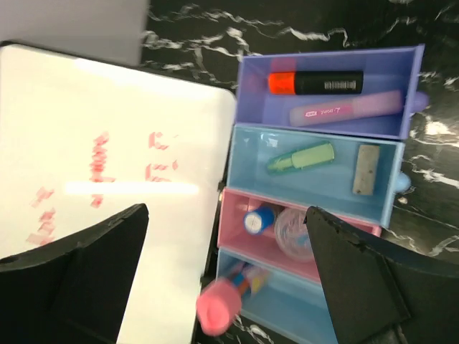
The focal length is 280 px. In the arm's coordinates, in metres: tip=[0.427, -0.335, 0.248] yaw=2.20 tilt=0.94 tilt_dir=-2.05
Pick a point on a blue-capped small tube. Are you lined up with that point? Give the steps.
Blue-capped small tube: at (257, 219)
Spot straight below the gripper: (322, 183)
Offset right in the picture: about -0.057 m
Offset up in the picture: about -0.040 m
Picture right, in the arm's axes = (cos(yaw), sin(yaw)) = (cos(2.20), sin(2.20)) = (-0.589, 0.808)
Picture up, in the arm's axes = (-sin(yaw), cos(yaw)) = (-0.808, -0.589)
Move = offset right * picture right + offset up * picture up = -0.057 * (-0.589, 0.808) + (-0.040) * (-0.808, -0.589) = (0.066, -0.022) m
Target = tip + move = (0.427, -0.335) + (0.066, -0.022) = (0.493, -0.357) m
Length of the move = sqrt(0.066^2 + (-0.022)^2) = 0.070 m
Lined up (within 0.02 m)? 0.070 >= 0.02, so no
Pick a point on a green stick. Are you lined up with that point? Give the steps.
Green stick: at (301, 157)
Spot straight below the gripper: (322, 183)
Offset right in the picture: about -0.023 m
Offset up in the picture: about 0.030 m
Picture right, in the arm's axes = (cos(yaw), sin(yaw)) = (cos(2.20), sin(2.20)) = (-0.589, 0.808)
Picture up, in the arm's axes = (-sin(yaw), cos(yaw)) = (-0.808, -0.589)
Move = offset right * picture right + offset up * picture up = -0.023 * (-0.589, 0.808) + 0.030 * (-0.808, -0.589) = (-0.011, -0.036) m
Target = tip + move = (0.427, -0.335) + (-0.011, -0.036) = (0.416, -0.371) m
Length of the move = sqrt((-0.011)^2 + (-0.036)^2) = 0.038 m
Lined up (within 0.02 m)? 0.038 >= 0.02, so no
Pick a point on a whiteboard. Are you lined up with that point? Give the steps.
Whiteboard: at (107, 144)
Spot straight below the gripper: (322, 183)
Offset right in the picture: about -0.245 m
Offset up in the picture: about 0.045 m
Picture right, in the arm's axes = (cos(yaw), sin(yaw)) = (cos(2.20), sin(2.20)) = (-0.589, 0.808)
Picture up, in the arm's axes = (-sin(yaw), cos(yaw)) = (-0.808, -0.589)
Move = offset right * picture right + offset up * picture up = -0.245 * (-0.589, 0.808) + 0.045 * (-0.808, -0.589) = (0.108, -0.224) m
Target = tip + move = (0.427, -0.335) + (0.108, -0.224) = (0.535, -0.559) m
Length of the move = sqrt(0.108^2 + (-0.224)^2) = 0.249 m
Lined up (within 0.02 m)? 0.249 >= 0.02, so no
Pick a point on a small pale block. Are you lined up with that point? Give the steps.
Small pale block: at (366, 169)
Spot straight below the gripper: (322, 183)
Offset right in the picture: about 0.048 m
Offset up in the picture: about 0.018 m
Picture right, in the arm's axes = (cos(yaw), sin(yaw)) = (cos(2.20), sin(2.20)) = (-0.589, 0.808)
Picture up, in the arm's axes = (-sin(yaw), cos(yaw)) = (-0.808, -0.589)
Move = offset right * picture right + offset up * picture up = 0.048 * (-0.589, 0.808) + 0.018 * (-0.808, -0.589) = (-0.043, 0.028) m
Target = tip + move = (0.427, -0.335) + (-0.043, 0.028) = (0.384, -0.307) m
Length of the move = sqrt((-0.043)^2 + 0.028^2) = 0.051 m
Lined up (within 0.02 m)? 0.051 >= 0.02, so no
